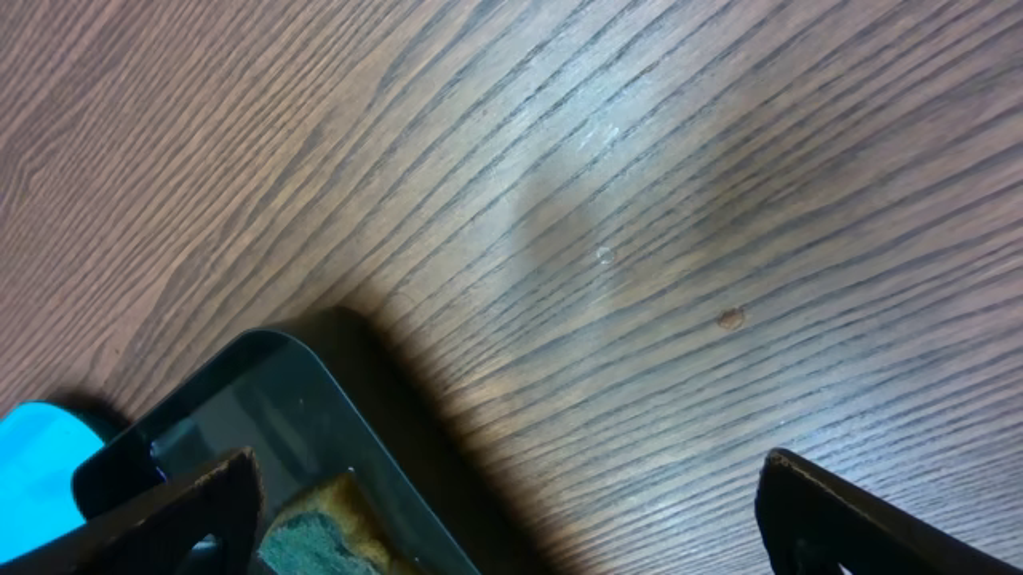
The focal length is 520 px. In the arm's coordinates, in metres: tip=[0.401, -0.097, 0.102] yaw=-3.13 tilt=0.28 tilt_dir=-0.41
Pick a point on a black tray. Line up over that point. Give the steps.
Black tray: at (306, 417)
Going straight down, the gripper lands at: (583, 291)
Offset right in the picture ≈ -0.129 m
Offset up in the picture ≈ -0.075 m
Picture right, in the arm's axes = (cos(yaw), sin(yaw)) = (cos(-3.13), sin(-3.13)) = (-1.000, -0.012)
Picture up, in the arm's axes = (-sin(yaw), cos(yaw)) = (0.012, -1.000)
Move = offset right × picture right + offset up × picture up = -0.129 × (-1.000, -0.012) + (-0.075) × (0.012, -1.000) = (0.128, 0.077) m
Target = tip + move = (0.401, -0.097) + (0.128, 0.077) = (0.529, -0.020) m
Distance to move = √(0.128² + 0.077²) = 0.149 m
Lined up before moving (within 0.02 m)? 0.149 ≥ 0.02, so no
